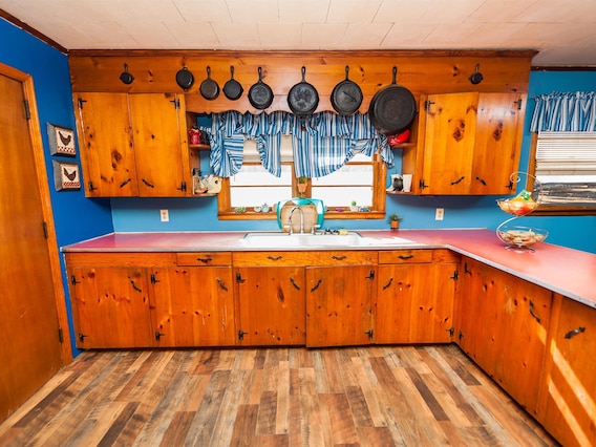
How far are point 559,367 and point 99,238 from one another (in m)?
3.26

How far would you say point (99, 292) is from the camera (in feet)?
7.05

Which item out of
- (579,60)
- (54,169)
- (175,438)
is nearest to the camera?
(175,438)

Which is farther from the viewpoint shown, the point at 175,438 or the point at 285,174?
the point at 285,174

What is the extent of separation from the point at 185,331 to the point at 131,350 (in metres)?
0.51

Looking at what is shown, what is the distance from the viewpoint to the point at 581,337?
4.37 feet

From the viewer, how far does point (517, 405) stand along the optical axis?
174 centimetres

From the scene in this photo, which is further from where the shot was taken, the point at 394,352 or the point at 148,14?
the point at 394,352

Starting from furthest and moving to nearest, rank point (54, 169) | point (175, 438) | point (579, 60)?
point (579, 60)
point (54, 169)
point (175, 438)

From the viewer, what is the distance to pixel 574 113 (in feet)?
8.45

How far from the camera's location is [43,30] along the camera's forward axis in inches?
74.8

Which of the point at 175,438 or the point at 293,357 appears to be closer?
the point at 175,438

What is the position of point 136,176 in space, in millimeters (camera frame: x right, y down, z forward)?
(-1323, -383, 2308)

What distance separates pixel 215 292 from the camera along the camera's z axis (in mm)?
2182

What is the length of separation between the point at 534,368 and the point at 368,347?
3.47 feet

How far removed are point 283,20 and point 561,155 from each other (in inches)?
111

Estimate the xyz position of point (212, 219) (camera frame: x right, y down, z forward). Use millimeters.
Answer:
(-834, -36, 2749)

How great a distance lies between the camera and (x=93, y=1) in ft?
5.28

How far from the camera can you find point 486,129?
2.29 m

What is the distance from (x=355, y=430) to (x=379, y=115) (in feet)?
7.24

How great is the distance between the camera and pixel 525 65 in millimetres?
2365

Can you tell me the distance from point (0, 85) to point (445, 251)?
10.3 feet

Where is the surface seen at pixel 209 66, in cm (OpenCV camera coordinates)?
(-72, -126, 228)
